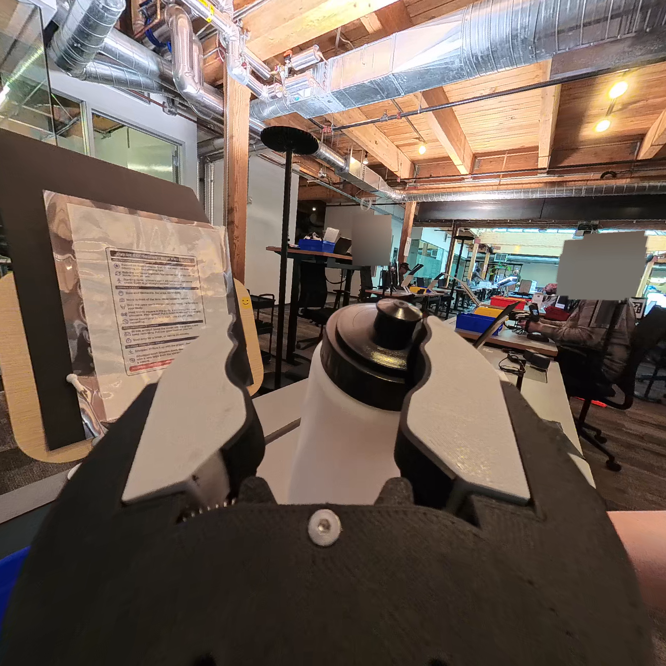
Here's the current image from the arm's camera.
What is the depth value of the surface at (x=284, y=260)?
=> Roughly 2155 millimeters.
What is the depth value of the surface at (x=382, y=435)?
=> Roughly 123 millimeters.
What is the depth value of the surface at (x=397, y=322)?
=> Roughly 122 millimeters.
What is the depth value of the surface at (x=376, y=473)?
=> Roughly 129 millimeters.
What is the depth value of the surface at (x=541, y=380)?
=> Roughly 1321 millimeters.
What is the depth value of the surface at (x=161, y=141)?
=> Roughly 3566 millimeters.
